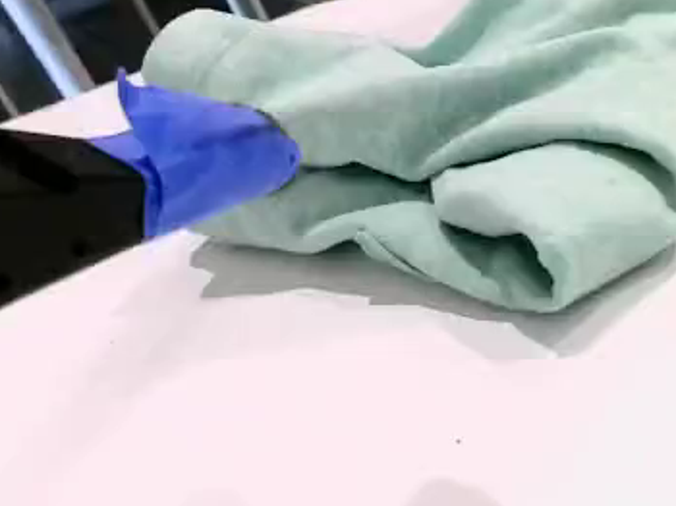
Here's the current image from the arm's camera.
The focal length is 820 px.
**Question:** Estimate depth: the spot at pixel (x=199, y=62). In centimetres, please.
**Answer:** 12.9 cm

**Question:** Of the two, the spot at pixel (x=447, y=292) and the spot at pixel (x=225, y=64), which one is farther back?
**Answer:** the spot at pixel (x=225, y=64)

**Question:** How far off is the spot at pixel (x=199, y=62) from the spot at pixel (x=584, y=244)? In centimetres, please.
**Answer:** 7.3 cm

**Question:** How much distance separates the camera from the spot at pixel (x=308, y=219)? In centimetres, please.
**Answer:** 12.2 cm

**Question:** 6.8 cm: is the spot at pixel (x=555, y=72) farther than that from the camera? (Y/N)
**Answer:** Y

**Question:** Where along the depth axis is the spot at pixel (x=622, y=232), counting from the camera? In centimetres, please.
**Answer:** 8.6 cm

